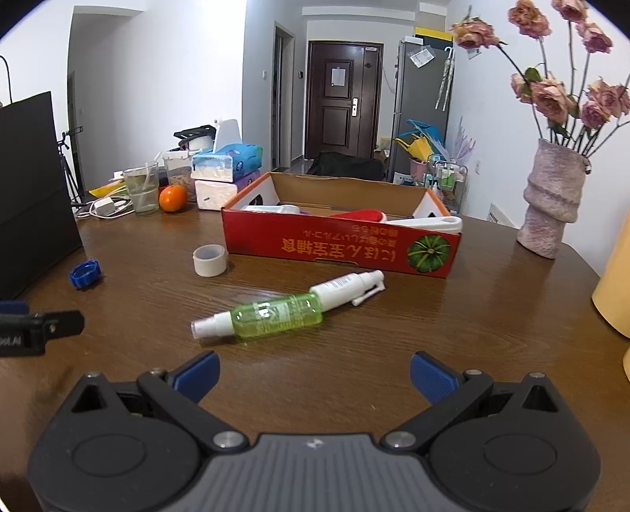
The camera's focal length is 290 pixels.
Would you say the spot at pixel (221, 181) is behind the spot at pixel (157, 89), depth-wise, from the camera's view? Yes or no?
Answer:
no
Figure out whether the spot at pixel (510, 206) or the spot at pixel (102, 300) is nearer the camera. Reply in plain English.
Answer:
Of the spot at pixel (510, 206) and the spot at pixel (102, 300), the one nearer the lens is the spot at pixel (102, 300).
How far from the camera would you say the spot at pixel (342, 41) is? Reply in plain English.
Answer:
The distance from the camera to the spot at pixel (342, 41) comes out to 3363 mm.
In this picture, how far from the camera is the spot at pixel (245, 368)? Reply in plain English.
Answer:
The camera sees the spot at pixel (245, 368) at a depth of 251 mm.
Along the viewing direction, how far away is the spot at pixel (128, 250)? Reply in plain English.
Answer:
The range from the camera to the spot at pixel (128, 250) is 427 mm.
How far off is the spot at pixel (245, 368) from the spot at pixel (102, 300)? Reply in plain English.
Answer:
A string stretched from the spot at pixel (102, 300) to the spot at pixel (245, 368) would measure 236 mm.
